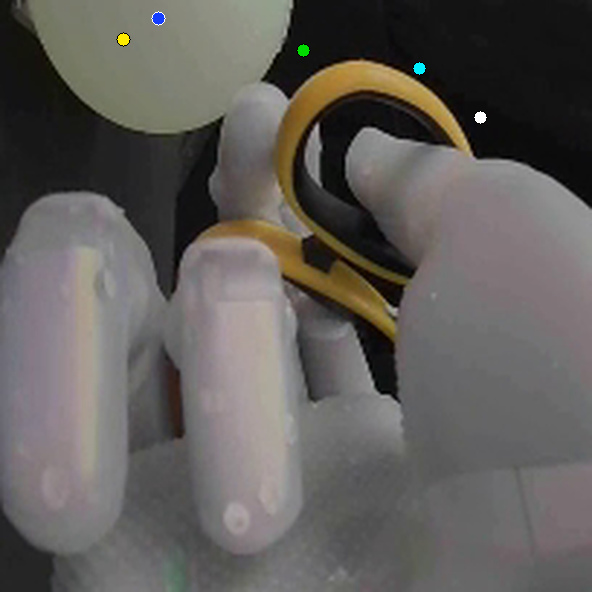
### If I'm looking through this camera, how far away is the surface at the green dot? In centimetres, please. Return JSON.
{"result_cm": 77.3}

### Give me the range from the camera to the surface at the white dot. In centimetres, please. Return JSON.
{"result_cm": 72.2}

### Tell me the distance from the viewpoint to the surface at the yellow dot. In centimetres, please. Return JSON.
{"result_cm": 16.9}

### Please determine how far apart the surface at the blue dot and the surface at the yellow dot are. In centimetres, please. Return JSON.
{"result_cm": 1.9}

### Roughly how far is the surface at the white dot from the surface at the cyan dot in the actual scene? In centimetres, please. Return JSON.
{"result_cm": 15.9}

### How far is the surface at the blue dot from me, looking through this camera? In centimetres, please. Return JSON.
{"result_cm": 16.6}

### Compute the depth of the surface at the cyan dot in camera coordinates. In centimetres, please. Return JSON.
{"result_cm": 74.4}

